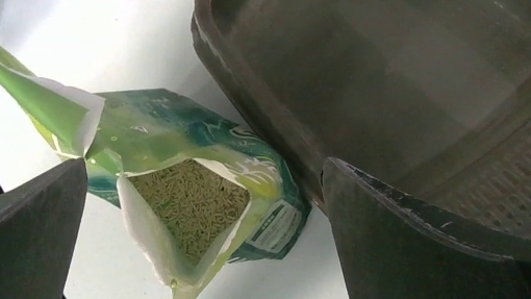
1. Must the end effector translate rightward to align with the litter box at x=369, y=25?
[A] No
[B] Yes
B
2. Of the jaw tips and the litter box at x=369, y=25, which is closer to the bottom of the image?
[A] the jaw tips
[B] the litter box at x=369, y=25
A
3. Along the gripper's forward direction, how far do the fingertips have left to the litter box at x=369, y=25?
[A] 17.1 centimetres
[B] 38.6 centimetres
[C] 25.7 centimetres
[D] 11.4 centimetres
C
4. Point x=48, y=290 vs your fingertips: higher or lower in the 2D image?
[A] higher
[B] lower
B
